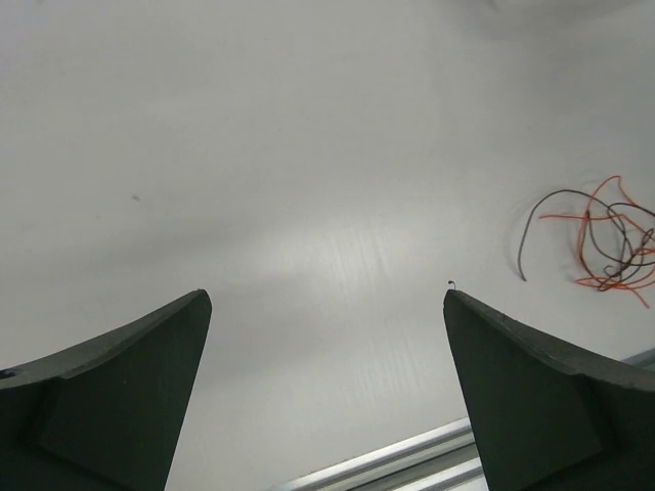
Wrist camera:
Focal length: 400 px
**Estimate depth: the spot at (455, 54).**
0.392 metres

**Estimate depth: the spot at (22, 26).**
0.335 metres

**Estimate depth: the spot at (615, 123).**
0.417 metres

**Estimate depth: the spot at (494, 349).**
0.102 metres

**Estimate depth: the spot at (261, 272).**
0.356 metres

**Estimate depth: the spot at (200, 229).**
0.349 metres

